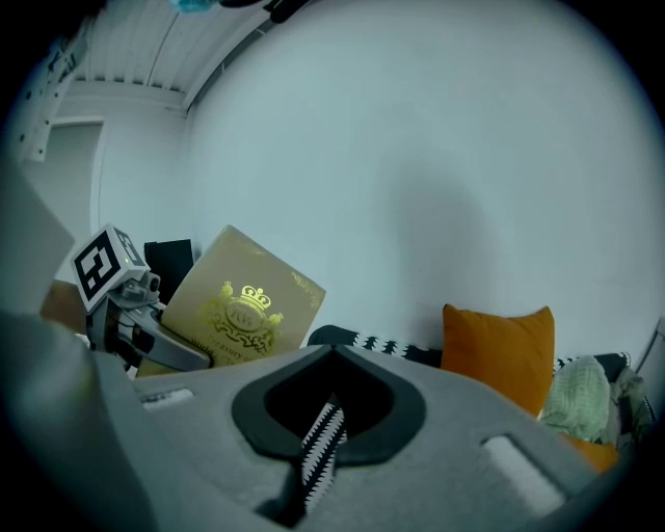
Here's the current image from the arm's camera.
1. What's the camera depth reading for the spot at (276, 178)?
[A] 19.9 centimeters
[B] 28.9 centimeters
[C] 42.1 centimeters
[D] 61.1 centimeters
[D]
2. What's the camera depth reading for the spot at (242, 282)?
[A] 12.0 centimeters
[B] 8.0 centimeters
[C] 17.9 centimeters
[C]
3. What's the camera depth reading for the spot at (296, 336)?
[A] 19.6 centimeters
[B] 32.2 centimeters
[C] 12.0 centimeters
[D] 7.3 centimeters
[A]
